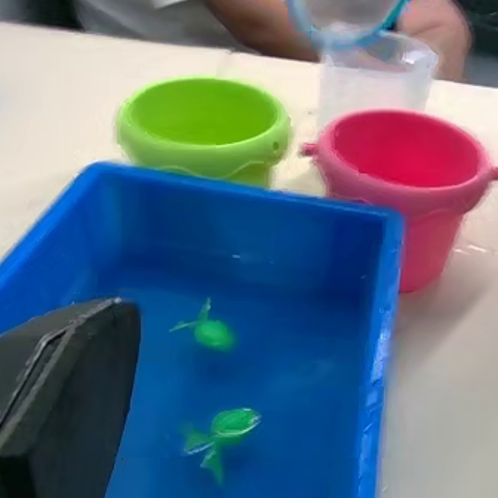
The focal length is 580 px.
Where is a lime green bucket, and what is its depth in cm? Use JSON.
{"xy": [165, 125], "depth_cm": 44.5}
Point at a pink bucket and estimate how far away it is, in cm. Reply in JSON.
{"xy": [408, 162], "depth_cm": 42.8}
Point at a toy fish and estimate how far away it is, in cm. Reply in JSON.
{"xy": [233, 424], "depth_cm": 28.8}
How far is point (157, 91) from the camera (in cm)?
43.4
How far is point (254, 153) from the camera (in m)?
0.383
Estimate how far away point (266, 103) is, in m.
0.431
